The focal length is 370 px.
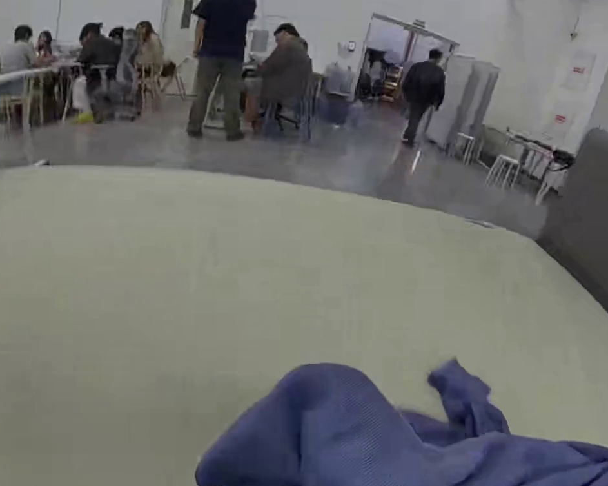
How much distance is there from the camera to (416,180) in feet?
12.86

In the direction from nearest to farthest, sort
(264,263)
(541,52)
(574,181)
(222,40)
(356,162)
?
(264,263) < (574,181) < (222,40) < (356,162) < (541,52)

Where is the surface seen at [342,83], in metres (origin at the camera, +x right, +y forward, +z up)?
(0.614, 6.067, 2.789)

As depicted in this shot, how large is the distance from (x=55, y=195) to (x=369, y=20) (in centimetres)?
661.6

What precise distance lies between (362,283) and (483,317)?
0.26 meters

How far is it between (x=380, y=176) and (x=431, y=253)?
9.390ft

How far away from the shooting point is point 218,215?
83.6 cm

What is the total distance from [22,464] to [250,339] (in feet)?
1.10

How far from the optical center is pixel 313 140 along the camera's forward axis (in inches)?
173.73

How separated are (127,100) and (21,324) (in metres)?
4.24

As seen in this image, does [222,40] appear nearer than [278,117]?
Yes

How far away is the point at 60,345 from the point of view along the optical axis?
414 millimetres

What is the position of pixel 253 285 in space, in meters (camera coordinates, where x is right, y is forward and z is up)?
(-0.085, 0.613, -0.071)

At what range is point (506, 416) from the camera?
44.0 centimetres

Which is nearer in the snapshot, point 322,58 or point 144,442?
point 144,442

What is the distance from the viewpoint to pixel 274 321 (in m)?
0.54

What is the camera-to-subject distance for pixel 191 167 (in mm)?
2743

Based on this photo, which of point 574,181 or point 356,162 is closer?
point 574,181

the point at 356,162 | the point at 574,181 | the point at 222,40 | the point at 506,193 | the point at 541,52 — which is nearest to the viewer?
the point at 574,181

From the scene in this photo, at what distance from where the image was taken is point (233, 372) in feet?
1.43

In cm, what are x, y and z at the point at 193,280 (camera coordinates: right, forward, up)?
(-18.4, 59.8, -5.7)

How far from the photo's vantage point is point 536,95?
6.62 m

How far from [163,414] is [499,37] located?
8212 millimetres
